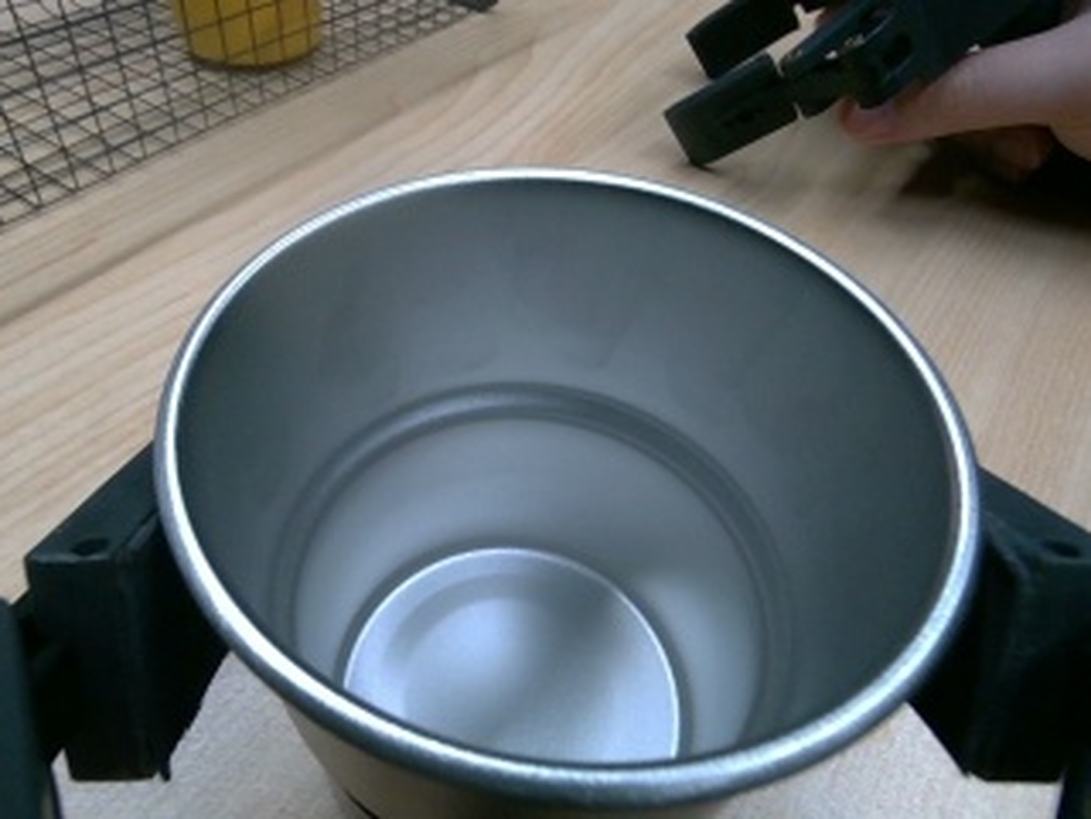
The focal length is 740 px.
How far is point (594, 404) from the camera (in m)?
0.107
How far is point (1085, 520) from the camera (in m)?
0.172
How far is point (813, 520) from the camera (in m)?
0.085
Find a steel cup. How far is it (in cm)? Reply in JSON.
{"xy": [557, 496], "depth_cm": 12.1}
